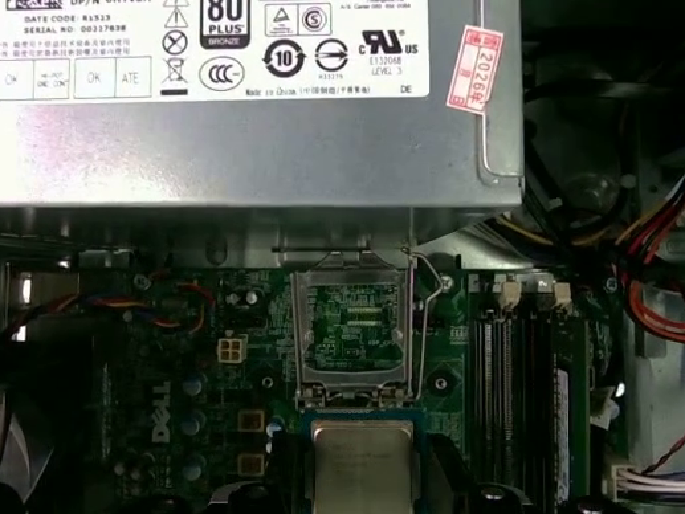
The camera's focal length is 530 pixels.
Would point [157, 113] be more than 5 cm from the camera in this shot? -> Yes.
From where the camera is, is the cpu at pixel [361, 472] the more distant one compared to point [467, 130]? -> Yes.
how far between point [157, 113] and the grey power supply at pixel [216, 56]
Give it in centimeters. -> approx 1.4 cm
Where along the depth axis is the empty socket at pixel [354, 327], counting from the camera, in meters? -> 0.229 m or so.
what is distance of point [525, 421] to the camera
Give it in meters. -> 0.223 m from the camera.
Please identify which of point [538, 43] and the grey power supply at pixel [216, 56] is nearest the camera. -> That's the grey power supply at pixel [216, 56].
